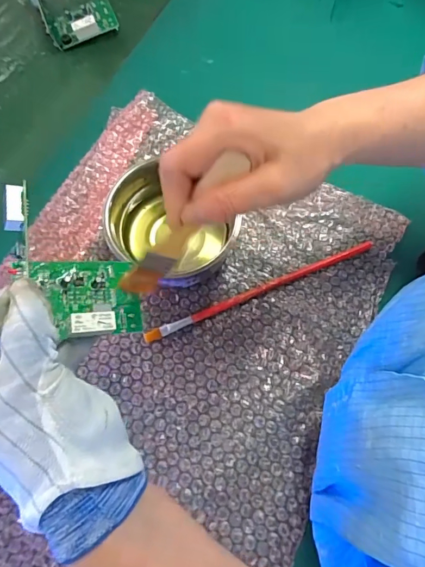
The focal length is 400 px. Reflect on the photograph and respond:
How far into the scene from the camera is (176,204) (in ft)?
0.752

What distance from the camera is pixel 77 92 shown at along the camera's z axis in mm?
487

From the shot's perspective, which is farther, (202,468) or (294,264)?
(294,264)

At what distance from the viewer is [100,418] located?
0.773 ft

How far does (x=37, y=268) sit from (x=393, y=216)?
36.1 cm

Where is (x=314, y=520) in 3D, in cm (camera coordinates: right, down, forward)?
(8.2, 18.6, 33.1)

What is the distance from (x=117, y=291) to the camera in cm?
30.6

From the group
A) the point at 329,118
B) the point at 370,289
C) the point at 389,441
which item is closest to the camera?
the point at 389,441

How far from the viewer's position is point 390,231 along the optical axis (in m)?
0.428

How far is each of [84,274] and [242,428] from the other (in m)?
0.198

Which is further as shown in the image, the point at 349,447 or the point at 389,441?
the point at 349,447

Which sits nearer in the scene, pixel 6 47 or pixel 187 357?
pixel 187 357

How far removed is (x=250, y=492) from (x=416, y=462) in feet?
0.687

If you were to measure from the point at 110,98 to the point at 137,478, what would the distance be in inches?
16.76

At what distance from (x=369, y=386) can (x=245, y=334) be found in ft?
0.525

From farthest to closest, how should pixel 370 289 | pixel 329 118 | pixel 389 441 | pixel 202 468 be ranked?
pixel 370 289, pixel 202 468, pixel 329 118, pixel 389 441

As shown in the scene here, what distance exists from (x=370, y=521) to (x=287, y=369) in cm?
16.7

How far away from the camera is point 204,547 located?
0.236 metres

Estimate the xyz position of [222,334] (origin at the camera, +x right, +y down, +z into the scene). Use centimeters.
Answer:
(1.0, 4.9, 40.2)

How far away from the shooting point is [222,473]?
14.35 inches

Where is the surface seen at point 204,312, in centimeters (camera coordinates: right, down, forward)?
(-0.8, 2.8, 40.5)

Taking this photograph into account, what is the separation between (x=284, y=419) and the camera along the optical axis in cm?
37.3

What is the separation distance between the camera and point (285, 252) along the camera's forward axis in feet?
1.394
